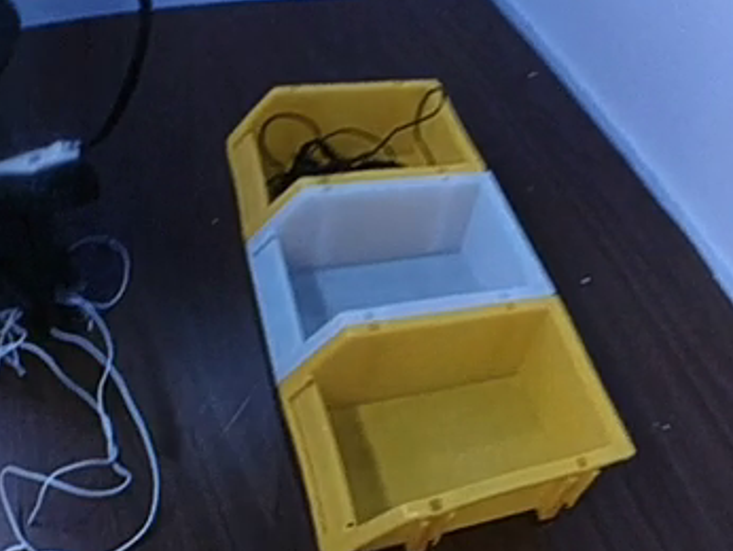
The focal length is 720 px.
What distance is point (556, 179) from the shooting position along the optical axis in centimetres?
65.7

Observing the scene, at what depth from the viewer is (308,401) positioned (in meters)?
0.421

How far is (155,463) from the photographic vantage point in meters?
0.427

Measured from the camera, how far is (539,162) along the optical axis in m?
0.672

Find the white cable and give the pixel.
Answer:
(73, 496)

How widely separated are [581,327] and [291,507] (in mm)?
265

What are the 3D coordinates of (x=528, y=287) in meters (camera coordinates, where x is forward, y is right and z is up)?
(0.454, 0.104, -0.007)

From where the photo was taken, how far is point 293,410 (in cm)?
42.6

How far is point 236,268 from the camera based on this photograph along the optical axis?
539 mm

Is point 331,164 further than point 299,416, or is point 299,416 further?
point 331,164

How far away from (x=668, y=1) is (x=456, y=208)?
335mm

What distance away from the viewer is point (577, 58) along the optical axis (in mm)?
798

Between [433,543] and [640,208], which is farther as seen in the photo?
[640,208]

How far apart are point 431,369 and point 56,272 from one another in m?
0.264

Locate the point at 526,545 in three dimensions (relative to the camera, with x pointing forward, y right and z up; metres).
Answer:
(0.416, 0.097, -0.167)

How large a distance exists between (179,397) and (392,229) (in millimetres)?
196

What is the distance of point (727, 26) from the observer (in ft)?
1.868

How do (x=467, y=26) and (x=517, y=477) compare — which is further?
(x=467, y=26)
